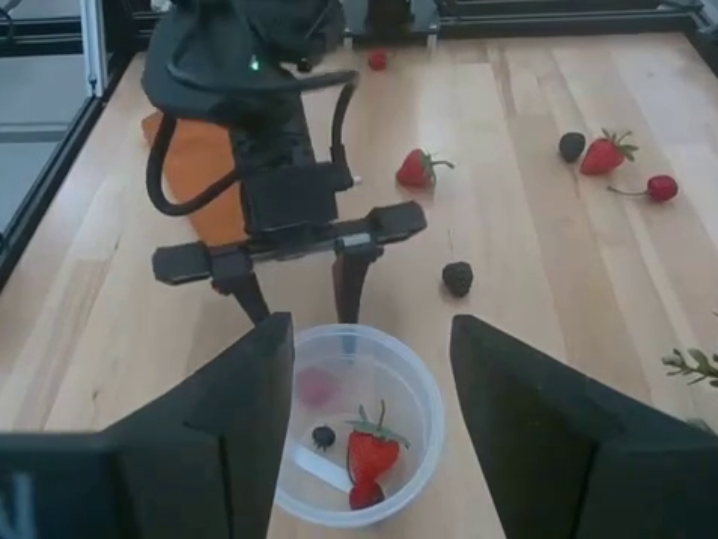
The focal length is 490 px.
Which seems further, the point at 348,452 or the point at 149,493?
the point at 348,452

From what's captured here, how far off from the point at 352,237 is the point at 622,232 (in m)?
0.255

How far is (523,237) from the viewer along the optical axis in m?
0.433

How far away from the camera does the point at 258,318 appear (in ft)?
1.043

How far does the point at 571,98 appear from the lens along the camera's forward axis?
0.555 metres

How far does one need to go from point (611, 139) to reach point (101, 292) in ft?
1.566

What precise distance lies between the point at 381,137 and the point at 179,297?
26.7cm

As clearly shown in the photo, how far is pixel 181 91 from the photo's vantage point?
0.238 metres

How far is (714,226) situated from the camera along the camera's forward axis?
43.6 centimetres

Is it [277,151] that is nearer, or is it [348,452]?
[277,151]

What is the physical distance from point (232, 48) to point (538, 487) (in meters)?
0.242

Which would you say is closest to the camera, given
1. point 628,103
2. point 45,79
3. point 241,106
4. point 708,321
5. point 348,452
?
point 241,106

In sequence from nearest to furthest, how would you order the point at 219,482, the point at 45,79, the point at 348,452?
the point at 219,482
the point at 348,452
the point at 45,79

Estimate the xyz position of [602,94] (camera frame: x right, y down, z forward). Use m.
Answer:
(0.269, -0.194, 0.558)

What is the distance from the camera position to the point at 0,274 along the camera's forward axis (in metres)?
0.414

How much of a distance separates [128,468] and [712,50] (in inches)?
28.87

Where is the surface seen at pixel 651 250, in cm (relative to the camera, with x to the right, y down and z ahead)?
(24.1, -1.6, 42.2)

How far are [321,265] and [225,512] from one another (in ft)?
1.167

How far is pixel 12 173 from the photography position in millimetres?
1677

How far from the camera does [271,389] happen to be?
8.6 cm

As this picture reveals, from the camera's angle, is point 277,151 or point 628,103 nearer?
point 277,151

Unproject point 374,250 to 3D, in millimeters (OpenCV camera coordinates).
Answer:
(9, -12, 321)

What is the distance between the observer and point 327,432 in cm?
32.6
